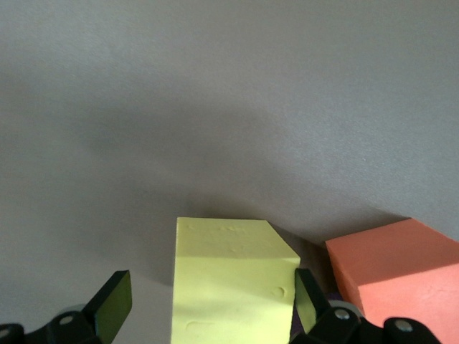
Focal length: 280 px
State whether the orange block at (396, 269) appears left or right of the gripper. Measured against the claw, the orange block at (396, 269) lies right.
